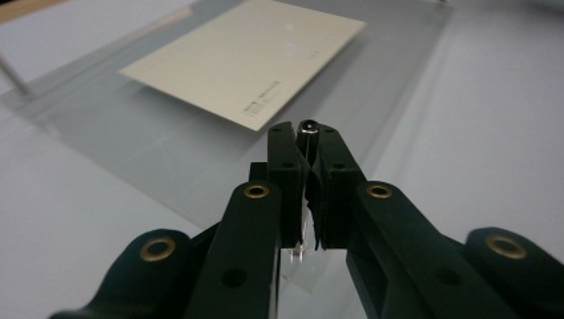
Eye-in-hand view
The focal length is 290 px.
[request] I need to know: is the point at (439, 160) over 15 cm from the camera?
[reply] yes
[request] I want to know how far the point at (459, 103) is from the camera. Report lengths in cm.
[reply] Looks like 25.0 cm.
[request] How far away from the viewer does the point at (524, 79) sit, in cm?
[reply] It's roughly 27.3 cm from the lens.
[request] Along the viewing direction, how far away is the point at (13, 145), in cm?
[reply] Approximately 22.1 cm.
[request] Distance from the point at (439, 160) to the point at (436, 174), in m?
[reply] Somewhere around 0.015 m.
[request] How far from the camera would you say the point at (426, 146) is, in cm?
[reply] 21.7 cm or so.
